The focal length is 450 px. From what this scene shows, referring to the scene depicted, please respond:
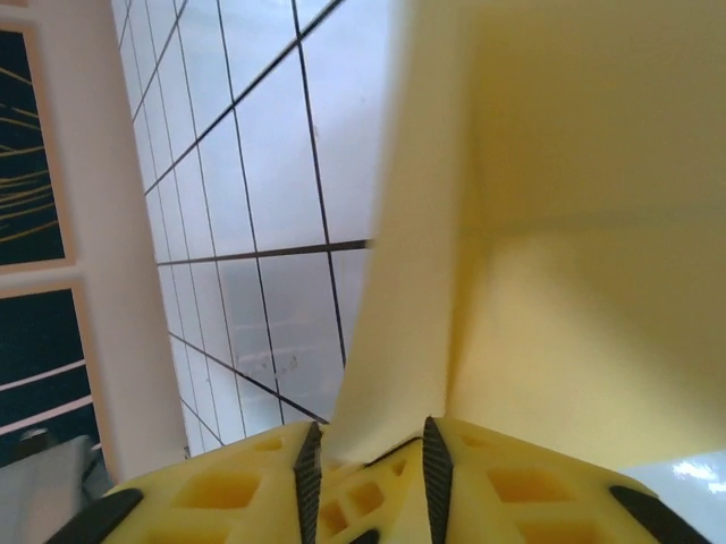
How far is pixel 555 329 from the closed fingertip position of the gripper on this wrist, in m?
0.063

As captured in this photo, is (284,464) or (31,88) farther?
(31,88)

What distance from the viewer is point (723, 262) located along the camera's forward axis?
0.090 m

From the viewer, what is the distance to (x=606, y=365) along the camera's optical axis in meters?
0.114

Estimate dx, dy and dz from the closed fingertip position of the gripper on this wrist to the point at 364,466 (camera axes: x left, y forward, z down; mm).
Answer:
(1, 60, 31)

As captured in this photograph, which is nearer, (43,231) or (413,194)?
(413,194)

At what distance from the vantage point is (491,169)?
0.436 ft

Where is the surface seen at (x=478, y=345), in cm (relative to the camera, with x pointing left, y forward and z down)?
(-3.8, 14.9, 2.3)

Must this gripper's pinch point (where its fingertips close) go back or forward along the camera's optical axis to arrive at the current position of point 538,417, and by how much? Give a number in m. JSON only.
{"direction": "forward", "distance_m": 0.041}

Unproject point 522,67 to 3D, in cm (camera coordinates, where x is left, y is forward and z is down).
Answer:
(-4.3, 11.9, -5.6)

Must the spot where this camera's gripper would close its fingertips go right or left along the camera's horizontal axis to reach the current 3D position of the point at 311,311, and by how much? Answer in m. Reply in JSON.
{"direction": "left", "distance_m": 0.031}

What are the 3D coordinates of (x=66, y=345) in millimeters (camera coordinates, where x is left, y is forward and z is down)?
(416, 624, 96)

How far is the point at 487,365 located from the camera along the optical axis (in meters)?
0.147

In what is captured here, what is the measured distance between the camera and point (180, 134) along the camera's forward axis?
0.419m

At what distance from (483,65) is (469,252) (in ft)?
0.183

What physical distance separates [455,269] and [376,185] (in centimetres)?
5.2

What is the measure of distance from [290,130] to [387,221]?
9.3 cm

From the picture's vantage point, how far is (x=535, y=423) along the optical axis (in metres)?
0.135

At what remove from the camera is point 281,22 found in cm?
22.4

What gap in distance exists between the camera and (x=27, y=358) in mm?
602

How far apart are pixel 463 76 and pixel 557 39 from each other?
3.1 cm

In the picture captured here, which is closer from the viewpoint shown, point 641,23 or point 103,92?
point 641,23

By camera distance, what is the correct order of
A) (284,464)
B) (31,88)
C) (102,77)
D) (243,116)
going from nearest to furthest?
1. (284,464)
2. (243,116)
3. (31,88)
4. (102,77)

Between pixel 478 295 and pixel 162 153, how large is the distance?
460 mm

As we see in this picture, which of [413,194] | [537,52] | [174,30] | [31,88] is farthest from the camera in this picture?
[31,88]

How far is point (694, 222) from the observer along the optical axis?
9.3cm

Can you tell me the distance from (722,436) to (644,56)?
8.3cm
